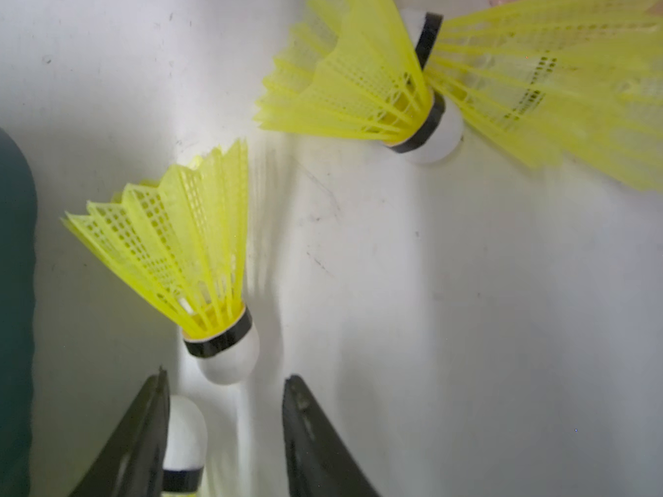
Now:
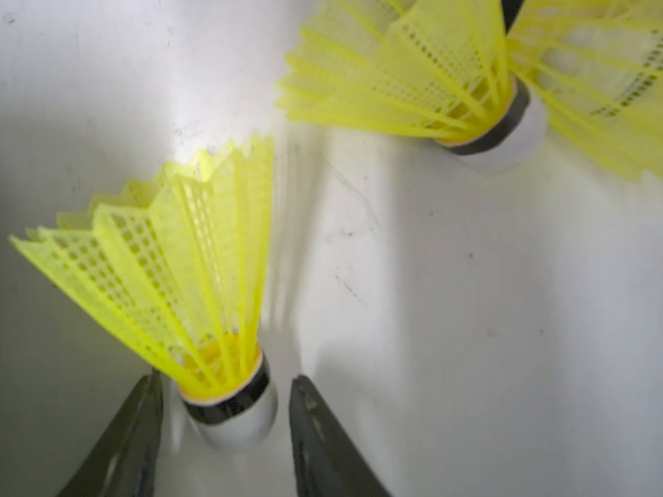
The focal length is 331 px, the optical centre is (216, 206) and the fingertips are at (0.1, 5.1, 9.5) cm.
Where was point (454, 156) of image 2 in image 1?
[396, 153]
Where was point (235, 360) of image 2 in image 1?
[224, 307]
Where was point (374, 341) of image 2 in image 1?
[340, 306]
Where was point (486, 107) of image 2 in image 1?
[410, 115]
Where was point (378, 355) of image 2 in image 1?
[344, 318]
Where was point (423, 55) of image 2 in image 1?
[347, 80]
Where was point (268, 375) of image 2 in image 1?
[250, 322]
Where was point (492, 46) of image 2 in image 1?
[405, 71]
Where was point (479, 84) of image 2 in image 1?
[399, 98]
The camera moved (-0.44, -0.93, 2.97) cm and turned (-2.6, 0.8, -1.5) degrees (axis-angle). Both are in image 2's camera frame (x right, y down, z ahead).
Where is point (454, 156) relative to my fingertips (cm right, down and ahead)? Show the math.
Match in image 1: (396, 153)
Lens distortion: small
With the camera's turn undone = (396, 153) rotated by (2.6, -0.8, 1.5) degrees = (393, 143)
Shift in x = 393 - 454 = -61 px
Pixels from centre = 393 - 216 = 177 px
Depth = (focal length * move right - pixels from centre * move ahead) / shift = (331 * (-0.44) - 177 * 2.97) / (-61) = (-145.64 - 525.69) / (-61) = -671.33 / (-61) = 11.0 cm
Right of the camera = (x - centre x) * depth / focal length = (454 - 216) * 11.0 / 331 = 7.9 cm
Down from the camera = (y - centre y) * depth / focal length = (156 - 206) * 11.0 / 331 = -1.7 cm
From the fingertips = (right, down, depth) - fingertips = (7.9, -1.7, 11.0) - (0.1, 5.1, 9.5) = (7.8, -6.8, 1.5) cm
Between the fingers? no
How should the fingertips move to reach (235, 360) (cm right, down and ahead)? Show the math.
Match in image 1: (224, 307)
Lens distortion: small
With the camera's turn undone = (224, 307) rotated by (2.6, -0.8, 1.5) degrees = (217, 291)
Shift in y = 291 - 360 = -69 px
Pixels from centre = 291 - 206 = 85 px
Depth = (focal length * move down - pixels from centre * move ahead) / shift = (331 * (-0.93) - 85 * 2.97) / (-69) = (-307.83 - 252.45) / (-69) = -560.28 / (-69) = 8.1 cm
Right of the camera ~ 0.5 cm
Down from the camera ~ 3.5 cm
From the fingertips = (right, down, depth) - fingertips = (0.5, 3.5, 8.1) - (0.1, 5.1, 9.5) = (0.4, -1.6, -1.4) cm
Between the fingers? no
